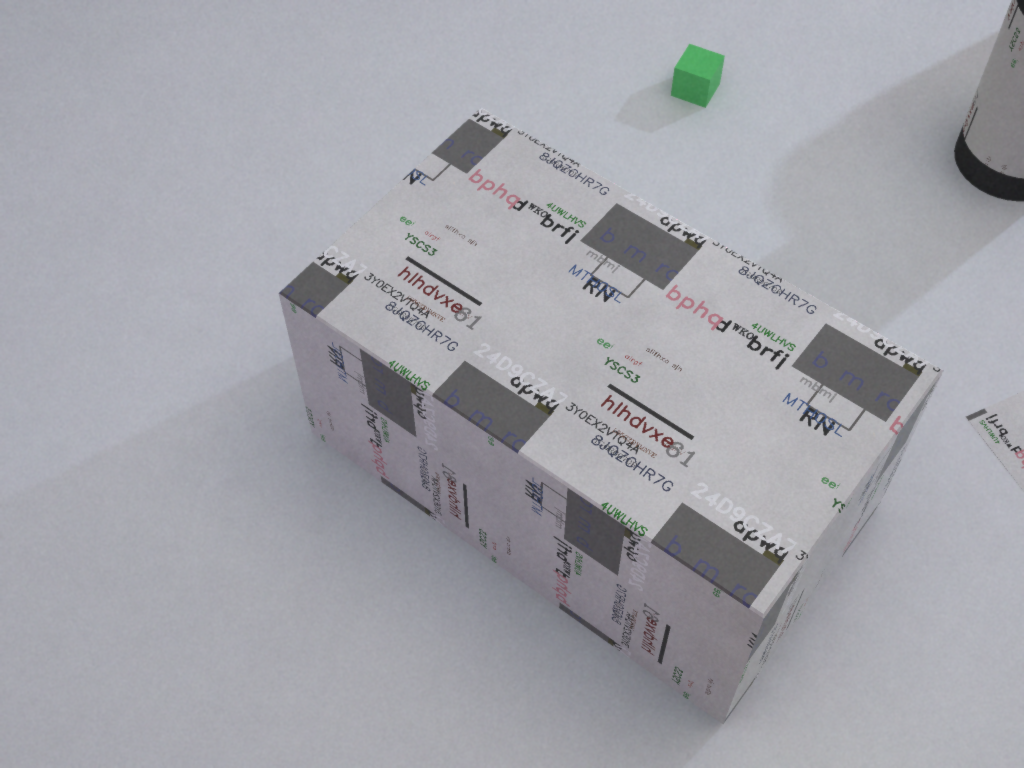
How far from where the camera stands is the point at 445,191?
0.485 metres

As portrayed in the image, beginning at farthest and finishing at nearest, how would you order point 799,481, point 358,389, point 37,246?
point 37,246 → point 358,389 → point 799,481

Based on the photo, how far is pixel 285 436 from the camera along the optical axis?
53.8 centimetres

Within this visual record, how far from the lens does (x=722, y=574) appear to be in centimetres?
40.3

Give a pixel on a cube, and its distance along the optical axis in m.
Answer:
(697, 75), 0.623 m

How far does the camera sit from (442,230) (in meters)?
0.475

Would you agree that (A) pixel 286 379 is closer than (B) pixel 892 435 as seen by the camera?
No

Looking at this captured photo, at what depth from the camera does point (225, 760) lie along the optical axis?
18.36 inches

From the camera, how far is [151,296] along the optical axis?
1.889ft

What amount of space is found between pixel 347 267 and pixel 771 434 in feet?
0.505

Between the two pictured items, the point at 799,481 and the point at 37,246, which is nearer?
the point at 799,481

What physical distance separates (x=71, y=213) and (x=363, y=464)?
0.190 m

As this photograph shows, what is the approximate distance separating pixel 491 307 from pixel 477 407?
1.57 inches

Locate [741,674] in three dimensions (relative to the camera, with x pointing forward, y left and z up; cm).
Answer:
(43.3, -7.3, -9.3)

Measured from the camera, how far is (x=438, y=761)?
0.466 meters

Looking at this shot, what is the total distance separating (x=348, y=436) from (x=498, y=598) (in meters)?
0.083

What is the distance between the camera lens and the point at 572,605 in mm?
486

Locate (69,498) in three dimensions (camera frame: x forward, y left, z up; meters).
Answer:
(0.522, 0.170, -0.044)
